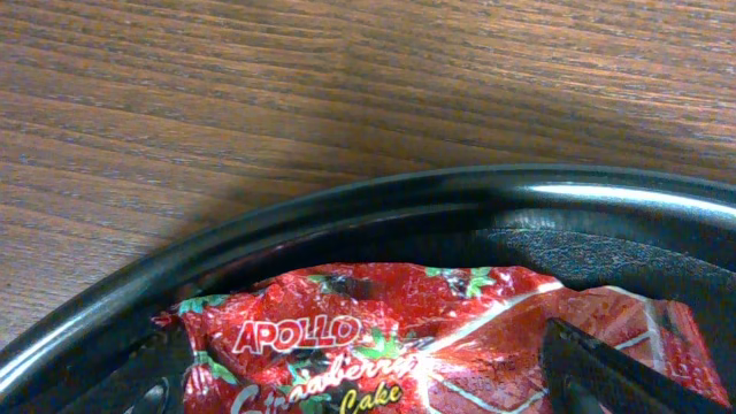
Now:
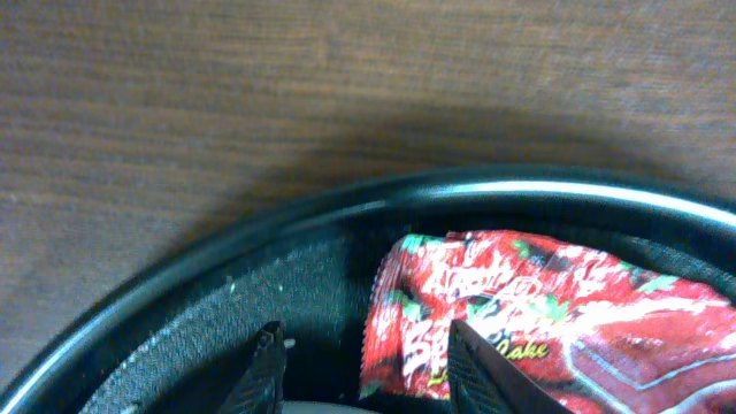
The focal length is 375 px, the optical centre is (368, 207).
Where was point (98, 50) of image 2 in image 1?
[75, 40]
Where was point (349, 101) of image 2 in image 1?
[366, 125]
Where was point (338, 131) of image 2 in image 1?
[351, 158]
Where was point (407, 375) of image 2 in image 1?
out of view
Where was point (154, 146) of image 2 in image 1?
[132, 159]
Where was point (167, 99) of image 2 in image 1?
[152, 105]
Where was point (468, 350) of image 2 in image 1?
on the gripper
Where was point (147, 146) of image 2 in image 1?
[124, 158]
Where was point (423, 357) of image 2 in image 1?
out of view
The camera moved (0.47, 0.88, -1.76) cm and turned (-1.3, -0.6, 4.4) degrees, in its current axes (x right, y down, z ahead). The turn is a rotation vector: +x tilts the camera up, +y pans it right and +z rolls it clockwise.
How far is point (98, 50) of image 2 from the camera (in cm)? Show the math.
In image 1: (75, 40)
Lens distortion: small
Without the rotation = (75, 40) rotated by (1.3, 0.6, -4.4) degrees = (66, 54)
Shift in x = 66 − 98 = -32 px
Pixels from centre = 66 − 368 = -302 px
Depth = (focal length × move right − pixels from centre × move ahead) ÷ shift = (375 × 0.47 − (-302) × (-1.76)) ÷ (-32) = (176.25 − 531.52) ÷ (-32) = -355.27 ÷ (-32) = 11.1 cm
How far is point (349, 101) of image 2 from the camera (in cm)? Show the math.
In image 1: (366, 125)
Lens distortion: small
Without the rotation = (366, 125) rotated by (1.3, 0.6, -4.4) degrees = (363, 116)
Shift in y = 116 − 101 = 15 px
Pixels from centre = 116 − 207 = -91 px
Depth = (focal length × move down − pixels from centre × move ahead) ÷ shift = (375 × 0.88 − (-91) × (-1.76)) ÷ 15 = (330 − 160.16) ÷ 15 = 169.84 ÷ 15 = 11.3 cm
